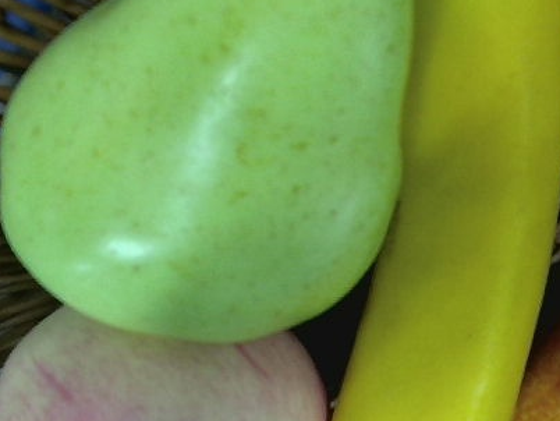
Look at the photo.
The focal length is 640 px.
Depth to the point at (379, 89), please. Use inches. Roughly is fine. 4 inches
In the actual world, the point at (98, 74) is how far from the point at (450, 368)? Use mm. 86 millimeters
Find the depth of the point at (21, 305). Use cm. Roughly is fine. 18 centimeters
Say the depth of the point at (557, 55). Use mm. 117 millimeters
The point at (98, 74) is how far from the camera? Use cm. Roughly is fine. 11 centimeters
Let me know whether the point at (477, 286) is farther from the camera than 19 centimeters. no
